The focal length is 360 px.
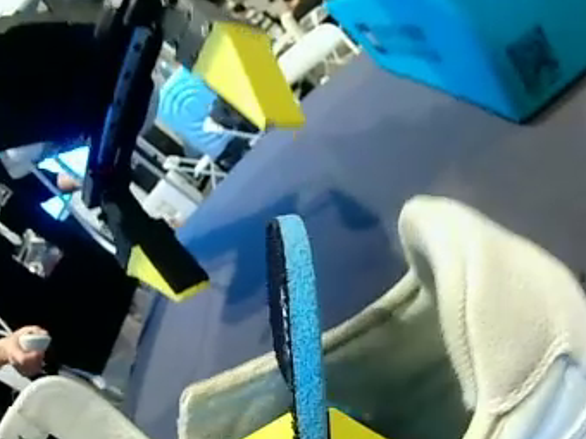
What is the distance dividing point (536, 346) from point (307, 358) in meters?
0.051

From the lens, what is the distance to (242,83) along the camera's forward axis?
103 mm

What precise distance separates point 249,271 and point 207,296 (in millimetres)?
94

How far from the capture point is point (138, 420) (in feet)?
1.358

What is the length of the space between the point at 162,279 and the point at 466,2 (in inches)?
9.53

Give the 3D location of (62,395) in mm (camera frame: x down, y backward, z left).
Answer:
(63, -108, 91)

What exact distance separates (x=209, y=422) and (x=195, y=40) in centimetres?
13.3

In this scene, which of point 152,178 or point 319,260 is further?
point 152,178

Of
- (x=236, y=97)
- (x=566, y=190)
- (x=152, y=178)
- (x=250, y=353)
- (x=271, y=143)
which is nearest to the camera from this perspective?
(x=236, y=97)

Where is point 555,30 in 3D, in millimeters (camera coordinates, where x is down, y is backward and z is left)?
(-155, -194, -190)

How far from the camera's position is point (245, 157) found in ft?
2.722

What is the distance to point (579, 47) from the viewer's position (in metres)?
0.198

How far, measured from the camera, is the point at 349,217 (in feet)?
1.098

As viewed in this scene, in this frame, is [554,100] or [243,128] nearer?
[554,100]

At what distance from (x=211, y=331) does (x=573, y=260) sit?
0.373 metres

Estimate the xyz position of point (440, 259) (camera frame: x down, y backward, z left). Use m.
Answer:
(0.008, -0.077, -0.033)

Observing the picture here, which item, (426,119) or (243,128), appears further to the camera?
(243,128)

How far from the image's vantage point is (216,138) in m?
3.065

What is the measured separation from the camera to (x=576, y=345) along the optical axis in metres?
0.060

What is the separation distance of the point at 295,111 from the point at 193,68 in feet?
0.122

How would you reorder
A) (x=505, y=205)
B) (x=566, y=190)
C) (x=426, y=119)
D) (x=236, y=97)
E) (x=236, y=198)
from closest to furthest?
(x=236, y=97)
(x=566, y=190)
(x=505, y=205)
(x=426, y=119)
(x=236, y=198)

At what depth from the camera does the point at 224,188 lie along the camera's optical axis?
0.801 m

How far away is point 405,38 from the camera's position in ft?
1.061
